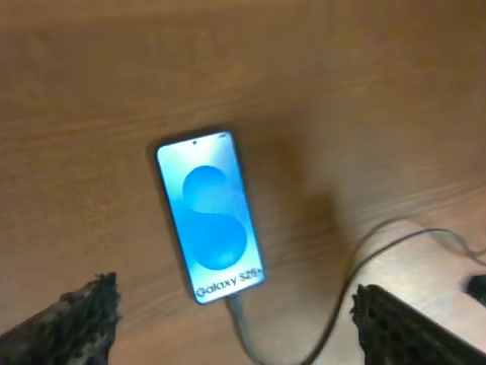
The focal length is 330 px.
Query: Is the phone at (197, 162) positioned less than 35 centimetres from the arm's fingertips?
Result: Yes
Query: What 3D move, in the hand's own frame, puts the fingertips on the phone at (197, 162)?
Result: 4.1 centimetres left, then 4.6 centimetres down, then 21.4 centimetres forward
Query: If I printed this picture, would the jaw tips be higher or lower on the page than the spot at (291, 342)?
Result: Higher
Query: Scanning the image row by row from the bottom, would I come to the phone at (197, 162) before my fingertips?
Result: No
